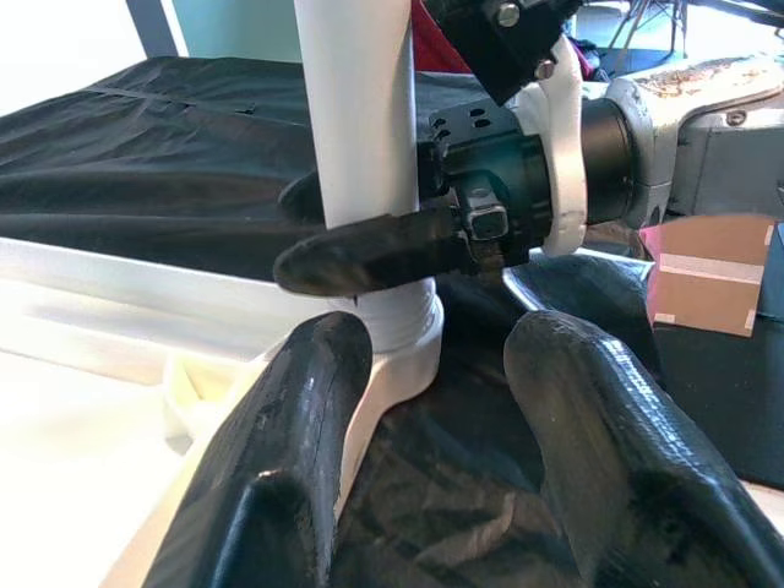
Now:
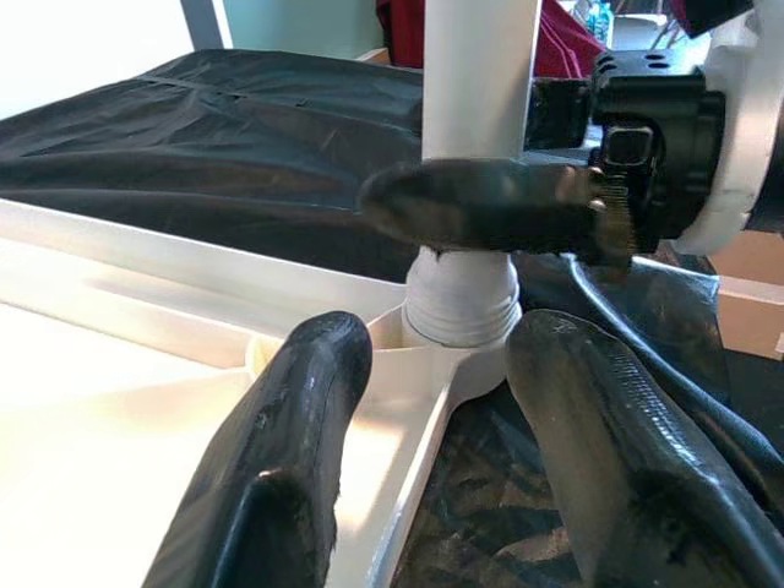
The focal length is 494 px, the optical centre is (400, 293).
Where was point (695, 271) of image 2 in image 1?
[630, 258]
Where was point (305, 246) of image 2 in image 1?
[243, 256]
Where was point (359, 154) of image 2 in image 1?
[304, 158]
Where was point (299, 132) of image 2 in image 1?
[246, 139]
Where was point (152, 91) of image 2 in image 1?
[98, 103]
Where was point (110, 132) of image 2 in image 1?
[53, 149]
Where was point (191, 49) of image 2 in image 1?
[144, 57]
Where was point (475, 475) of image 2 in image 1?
[401, 479]
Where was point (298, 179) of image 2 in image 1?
[240, 187]
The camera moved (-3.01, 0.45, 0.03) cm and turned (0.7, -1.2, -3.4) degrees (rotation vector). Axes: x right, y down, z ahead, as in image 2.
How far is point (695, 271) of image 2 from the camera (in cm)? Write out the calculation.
In image 1: (630, 258)
Lens distortion: small
Corrected for the turn = (630, 258) rotated by (-0.7, 1.2, 3.4) degrees = (644, 278)
Disparity in x = 644 − 695 = -51 px
Pixels from centre = 644 − 400 = 244 px
Depth = (focal length × move right − pixels from centre × move ahead) / disparity = (494 × (-3.01) − 244 × 0.03) / (-51) = (-1486.94 − 7.32) / (-51) = -1494.26 / (-51) = 29.3 cm
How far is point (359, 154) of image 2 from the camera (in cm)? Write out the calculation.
In image 1: (304, 158)
Lens distortion: small
Corrected for the turn = (304, 158) rotated by (-0.7, 1.2, 3.4) degrees = (323, 160)
Disparity in x = 323 − 359 = -36 px
Pixels from centre = 323 − 400 = -77 px
Depth = (focal length × move right − pixels from centre × move ahead) / disparity = (494 × (-3.01) − (-77) × 0.03) / (-36) = (-1486.94 − (-2.31)) / (-36) = -1484.63 / (-36) = 41.2 cm
